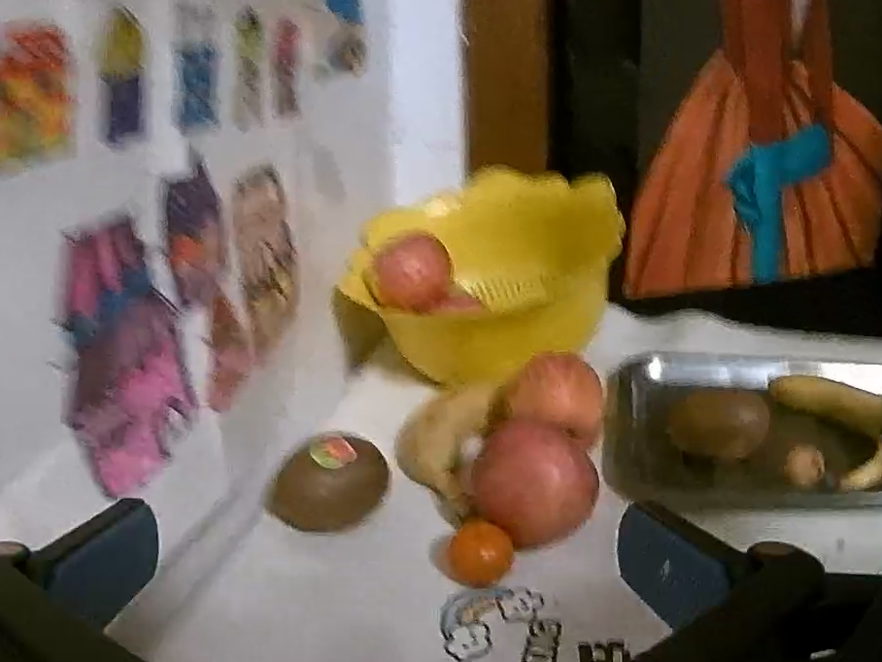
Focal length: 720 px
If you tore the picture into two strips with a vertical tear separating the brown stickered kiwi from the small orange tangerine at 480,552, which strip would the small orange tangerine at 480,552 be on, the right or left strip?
right
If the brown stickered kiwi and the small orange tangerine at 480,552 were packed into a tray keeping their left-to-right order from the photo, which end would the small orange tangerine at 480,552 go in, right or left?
right
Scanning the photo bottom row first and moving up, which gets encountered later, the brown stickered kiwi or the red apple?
the red apple
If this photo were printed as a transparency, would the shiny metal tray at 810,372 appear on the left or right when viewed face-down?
left
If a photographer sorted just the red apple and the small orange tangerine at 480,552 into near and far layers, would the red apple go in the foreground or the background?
the background
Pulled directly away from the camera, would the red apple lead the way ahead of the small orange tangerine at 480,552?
yes
